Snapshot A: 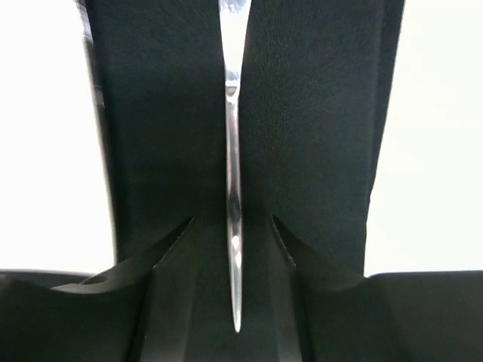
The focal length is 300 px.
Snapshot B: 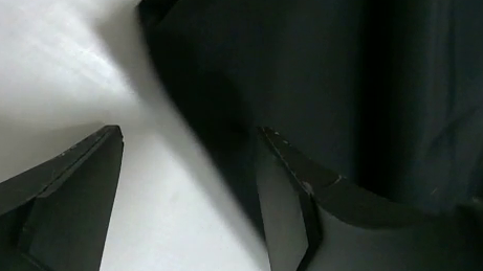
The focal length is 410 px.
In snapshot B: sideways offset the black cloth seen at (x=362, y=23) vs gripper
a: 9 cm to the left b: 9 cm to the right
b
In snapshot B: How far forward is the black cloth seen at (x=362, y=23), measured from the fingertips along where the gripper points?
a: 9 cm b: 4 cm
a
